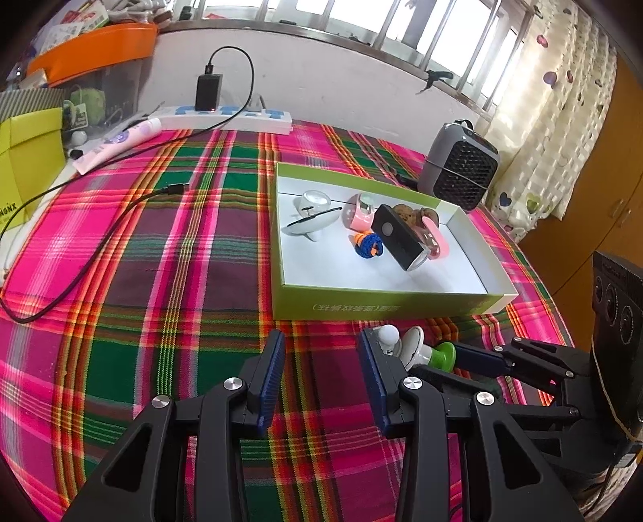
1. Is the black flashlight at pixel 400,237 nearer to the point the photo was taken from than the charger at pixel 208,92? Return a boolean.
true
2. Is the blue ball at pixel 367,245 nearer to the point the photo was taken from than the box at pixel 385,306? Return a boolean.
false
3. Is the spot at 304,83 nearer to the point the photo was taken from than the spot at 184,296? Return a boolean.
false
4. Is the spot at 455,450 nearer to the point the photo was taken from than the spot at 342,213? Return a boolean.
true
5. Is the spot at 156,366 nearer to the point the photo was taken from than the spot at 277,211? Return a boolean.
true
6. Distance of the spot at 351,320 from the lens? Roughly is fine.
17 cm
